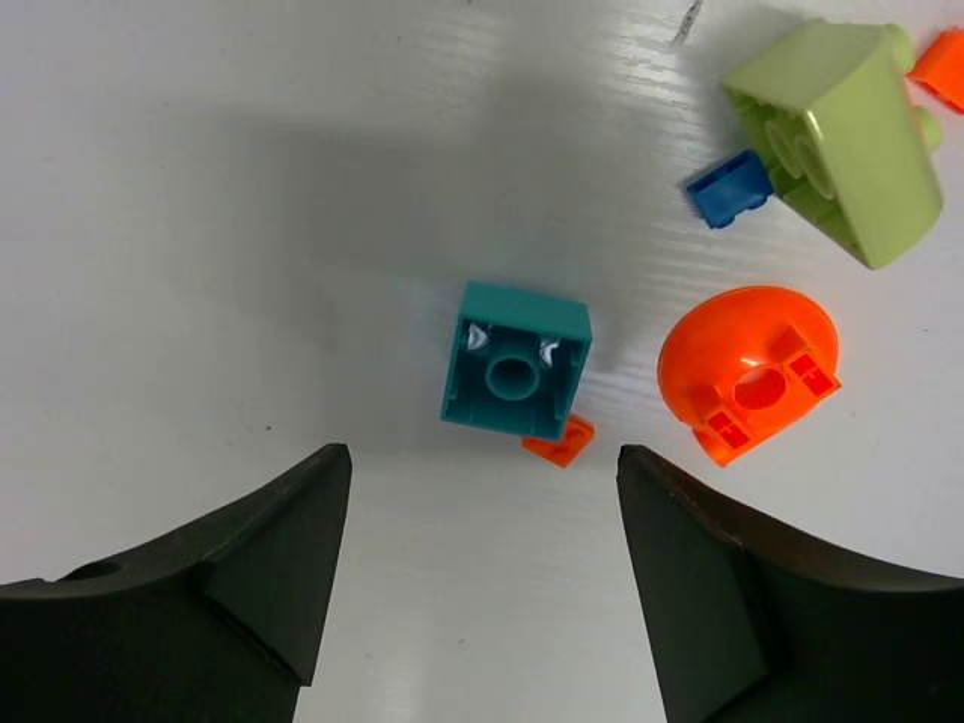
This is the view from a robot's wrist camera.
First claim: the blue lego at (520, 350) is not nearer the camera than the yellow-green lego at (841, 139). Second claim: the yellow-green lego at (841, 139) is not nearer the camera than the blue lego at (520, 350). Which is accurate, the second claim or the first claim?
the first claim
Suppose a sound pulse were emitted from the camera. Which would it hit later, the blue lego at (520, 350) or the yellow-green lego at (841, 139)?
the blue lego
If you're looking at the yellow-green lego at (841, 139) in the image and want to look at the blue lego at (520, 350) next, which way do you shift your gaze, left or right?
left
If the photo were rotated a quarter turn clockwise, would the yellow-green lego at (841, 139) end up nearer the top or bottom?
bottom
